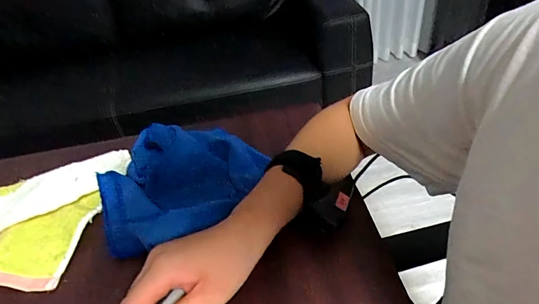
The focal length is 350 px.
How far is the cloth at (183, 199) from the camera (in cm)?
41.9
